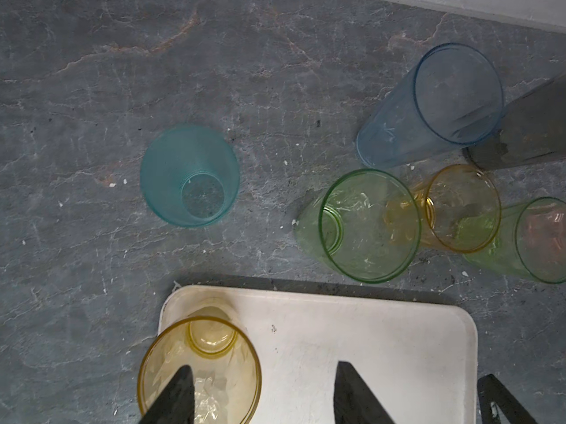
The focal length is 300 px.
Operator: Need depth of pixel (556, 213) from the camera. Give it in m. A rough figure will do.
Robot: Roughly 0.34 metres from the viewpoint.
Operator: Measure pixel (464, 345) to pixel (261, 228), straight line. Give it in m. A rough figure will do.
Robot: About 0.29 metres apart.
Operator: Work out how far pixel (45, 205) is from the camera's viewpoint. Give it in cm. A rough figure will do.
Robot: Around 31 centimetres.
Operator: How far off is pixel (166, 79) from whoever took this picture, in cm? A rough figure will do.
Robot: 35 centimetres, roughly.
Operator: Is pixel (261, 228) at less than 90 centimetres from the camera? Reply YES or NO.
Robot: YES.
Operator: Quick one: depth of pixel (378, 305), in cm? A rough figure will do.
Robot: Somewhere near 37 centimetres.
